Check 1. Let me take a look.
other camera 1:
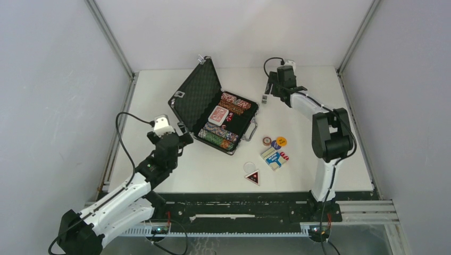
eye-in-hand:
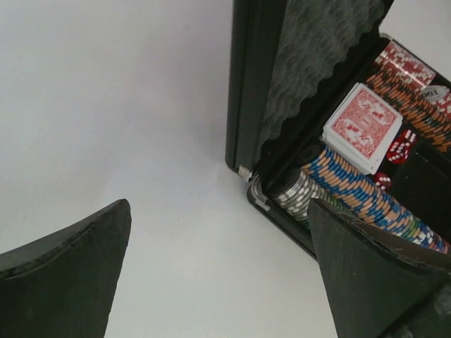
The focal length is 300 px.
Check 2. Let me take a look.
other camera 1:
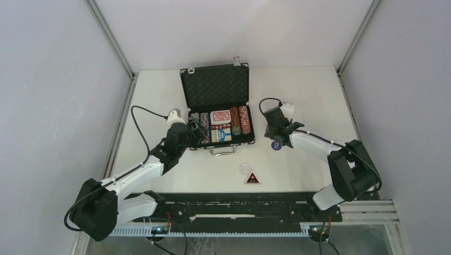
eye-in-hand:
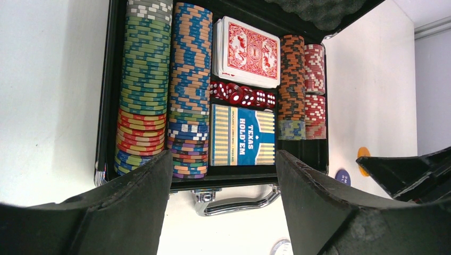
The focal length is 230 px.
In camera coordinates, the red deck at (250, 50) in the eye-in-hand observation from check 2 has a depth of 27.1 centimetres.
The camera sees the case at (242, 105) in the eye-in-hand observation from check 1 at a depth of 19.8 centimetres.
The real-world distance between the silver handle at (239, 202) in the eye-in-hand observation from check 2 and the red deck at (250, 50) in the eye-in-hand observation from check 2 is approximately 18.5 centimetres.
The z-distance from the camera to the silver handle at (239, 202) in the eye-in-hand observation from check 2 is 28.5 centimetres.
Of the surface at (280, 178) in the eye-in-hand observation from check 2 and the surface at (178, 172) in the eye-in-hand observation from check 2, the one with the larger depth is the surface at (178, 172) in the eye-in-hand observation from check 2.
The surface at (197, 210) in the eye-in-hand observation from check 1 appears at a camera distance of 29.0 centimetres.
